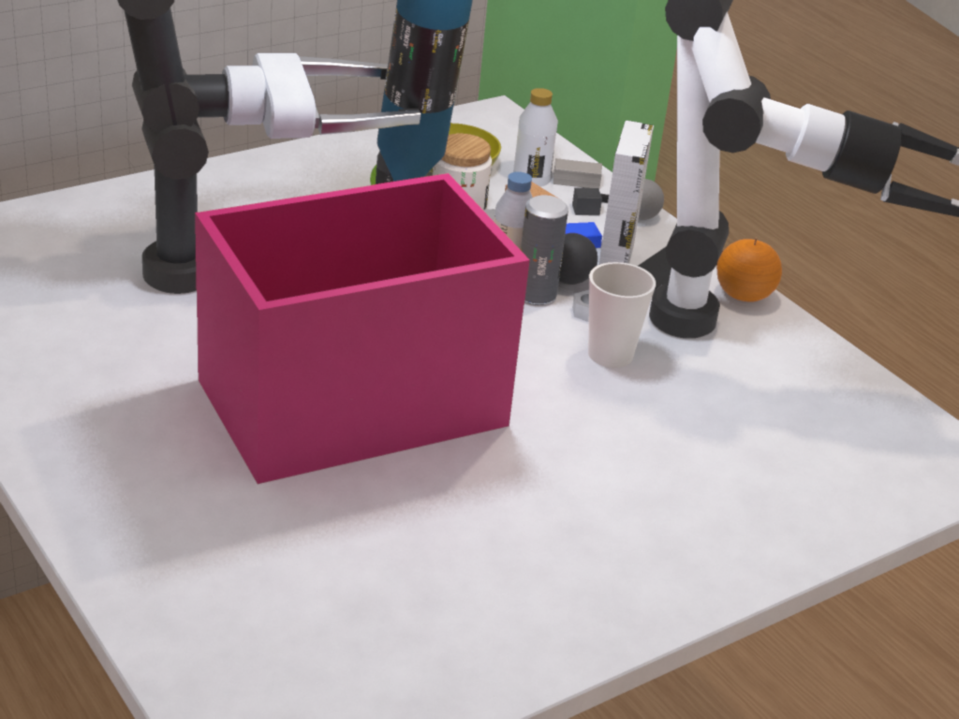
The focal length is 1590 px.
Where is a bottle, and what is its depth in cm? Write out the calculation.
Location: (422, 82)
Edges: (385, 82), (455, 94)
Size in the image = sqrt((455 - 385)**2 + (94 - 82)**2) = 71 px
True size ~ 8.6 cm
Depth = focal length * true size / size in the image = 1590 * 8.6 / 71 = 192.6 cm
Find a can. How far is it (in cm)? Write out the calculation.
Location: (543, 246)
Edges: (534, 305), (548, 196)
Size in the image = sqrt((548 - 534)**2 + (305 - 196)**2) = 110 px
True size ~ 14.0 cm
Depth = focal length * true size / size in the image = 1590 * 14.0 / 110 = 202.4 cm
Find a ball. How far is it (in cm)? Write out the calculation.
Location: (577, 258)
Edges: (576, 284), (583, 235)
Size in the image = sqrt((583 - 576)**2 + (284 - 235)**2) = 49 px
True size ~ 6.3 cm
Depth = focal length * true size / size in the image = 1590 * 6.3 / 49 = 204.4 cm
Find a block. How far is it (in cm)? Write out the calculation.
Location: (577, 173)
Edges: (554, 171), (600, 176)
Size in the image = sqrt((600 - 554)**2 + (176 - 171)**2) = 46 px
True size ~ 6.6 cm
Depth = focal length * true size / size in the image = 1590 * 6.6 / 46 = 228.1 cm
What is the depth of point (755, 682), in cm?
257.8
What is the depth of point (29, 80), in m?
2.135
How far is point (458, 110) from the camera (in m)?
2.456
